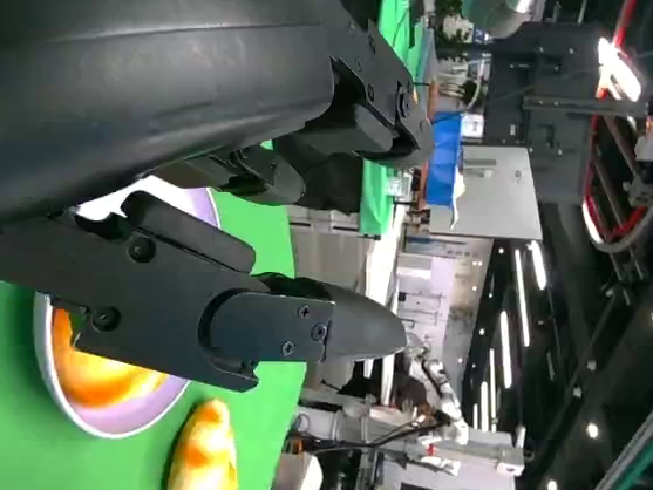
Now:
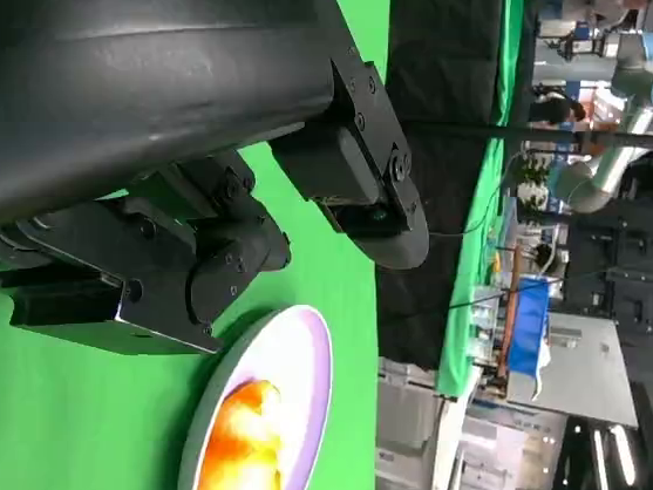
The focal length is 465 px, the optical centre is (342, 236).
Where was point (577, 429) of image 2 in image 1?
[500, 251]
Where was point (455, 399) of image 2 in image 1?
[378, 237]
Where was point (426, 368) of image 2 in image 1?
[348, 212]
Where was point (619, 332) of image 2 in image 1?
[532, 158]
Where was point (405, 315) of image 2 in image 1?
[319, 164]
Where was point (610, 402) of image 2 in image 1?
[521, 222]
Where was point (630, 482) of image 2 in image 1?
[542, 287]
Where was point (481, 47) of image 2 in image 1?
out of view
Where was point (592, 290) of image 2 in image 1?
[510, 120]
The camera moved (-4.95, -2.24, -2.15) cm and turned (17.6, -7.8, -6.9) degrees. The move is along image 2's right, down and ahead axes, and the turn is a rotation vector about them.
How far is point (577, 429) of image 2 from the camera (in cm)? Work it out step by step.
In image 1: (500, 251)
Lens distortion: small
With the camera's turn undone = (500, 251) rotated by (-17.6, 7.8, 6.9) degrees = (576, 432)
Parallax in y = 432 − 429 = 3 px, too small to triangulate
Depth ≈ 559.7 cm
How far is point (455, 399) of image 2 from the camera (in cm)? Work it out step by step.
In image 1: (378, 237)
Lens distortion: small
With the camera's turn undone = (378, 237) rotated by (-17.6, 7.8, 6.9) degrees = (437, 395)
Parallax in x = 437 − 455 = -18 px
Pixels from centre = 437 − 342 = 95 px
Depth = (focal length × move right − pixels from centre × move ahead) ÷ parallax = (465 × (-4.95) − 95 × (-2.15)) ÷ (-18) = (-2301.75 − (-204.25)) ÷ (-18) = -2097.5 ÷ (-18) = 116.5 cm
